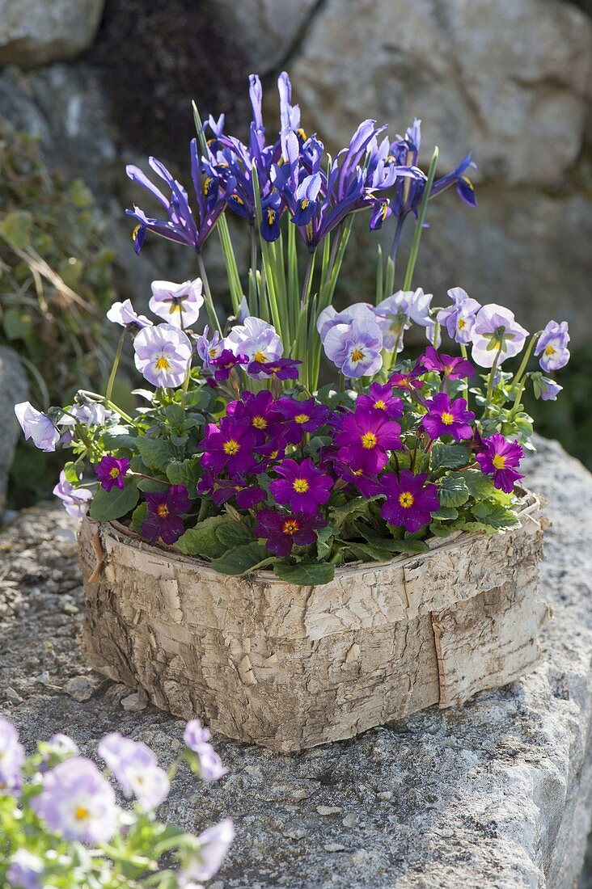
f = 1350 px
depth to the purple iris flower at (x=179, y=204): 0.68 m
measured depth of the birch bark bowl: 0.66 m
the purple iris flower at (x=179, y=204) to the birch bark bowl at (x=314, y=634) dist: 0.23 m
the point at (x=280, y=418) depth value: 0.66 m
depth at the point at (x=476, y=638): 0.71 m
the point at (x=280, y=418) to the point at (x=420, y=687) dist: 0.17 m
the point at (x=420, y=687) camera range: 0.71 m
